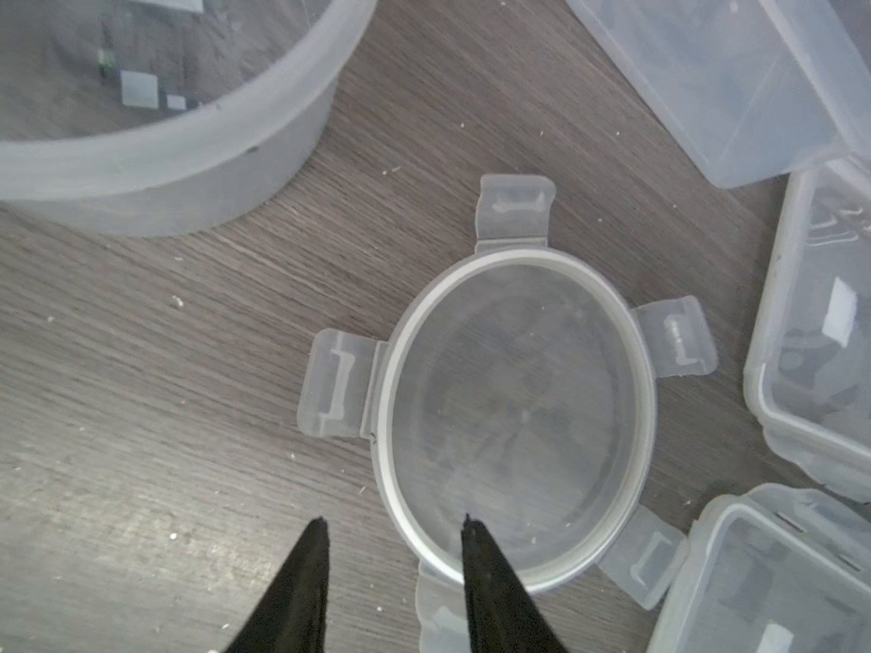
The gap between the jaw tips and the white sticker at pixel [838, 325] is about 31.8 cm.
